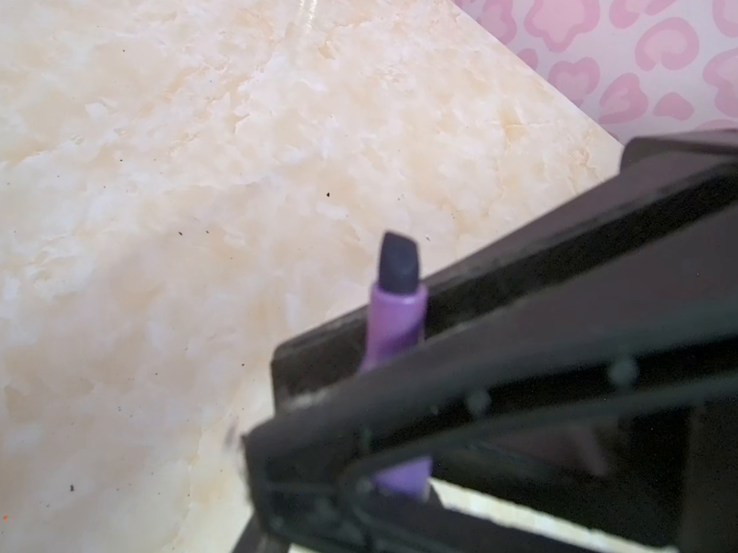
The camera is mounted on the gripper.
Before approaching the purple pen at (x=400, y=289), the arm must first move 9 millimetres to the right and 53 millimetres up.
